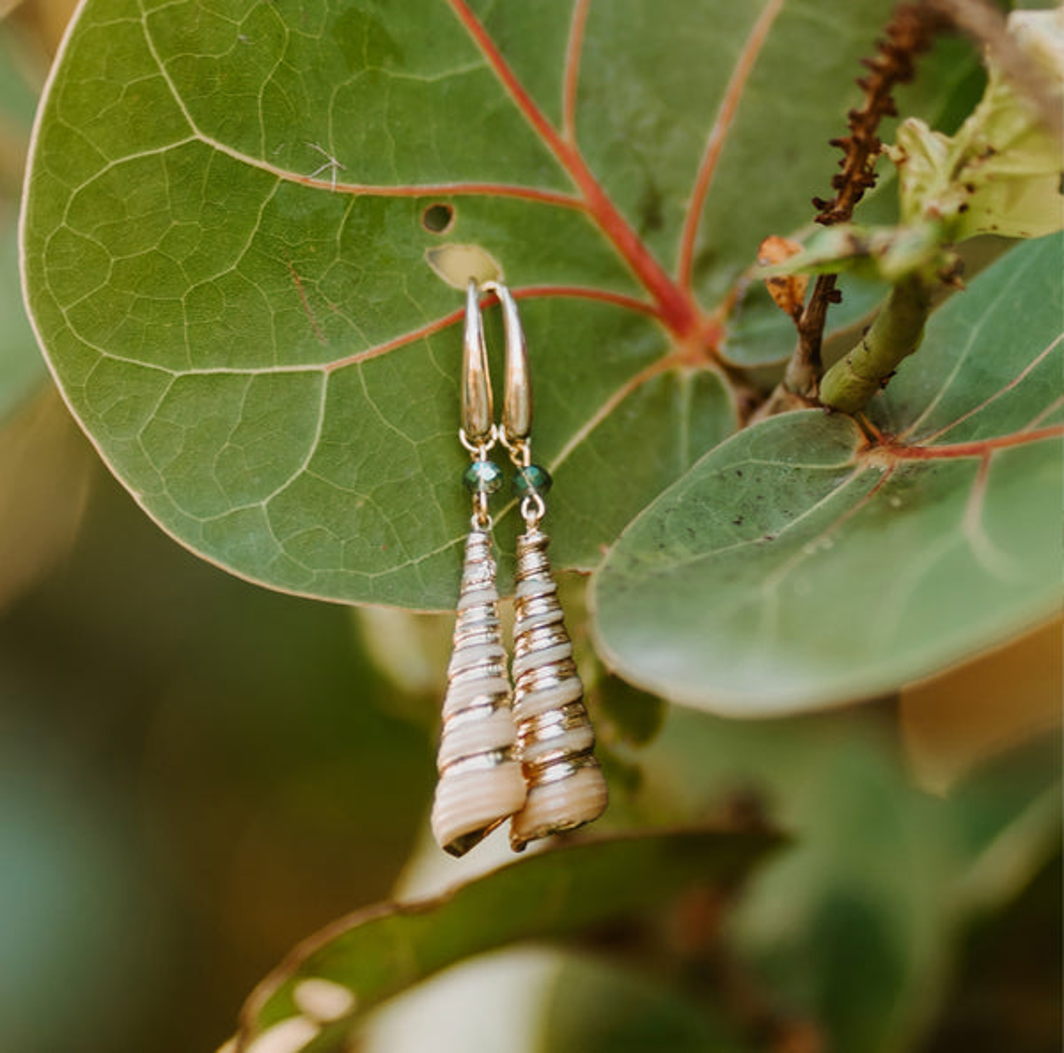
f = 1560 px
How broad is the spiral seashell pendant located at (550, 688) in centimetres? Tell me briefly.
About 1.2 centimetres across.
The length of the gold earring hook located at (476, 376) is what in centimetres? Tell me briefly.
My estimate is 2.0 centimetres.
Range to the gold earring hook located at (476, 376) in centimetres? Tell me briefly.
Its depth is about 18.3 centimetres.
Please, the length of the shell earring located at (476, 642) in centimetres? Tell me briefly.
My estimate is 6.2 centimetres.
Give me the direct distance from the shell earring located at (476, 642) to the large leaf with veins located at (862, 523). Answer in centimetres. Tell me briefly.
I'd say 4.4 centimetres.
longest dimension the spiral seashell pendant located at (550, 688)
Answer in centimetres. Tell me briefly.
Around 6.3 centimetres long.
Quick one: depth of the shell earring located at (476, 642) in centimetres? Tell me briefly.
It's roughly 17.4 centimetres from the lens.
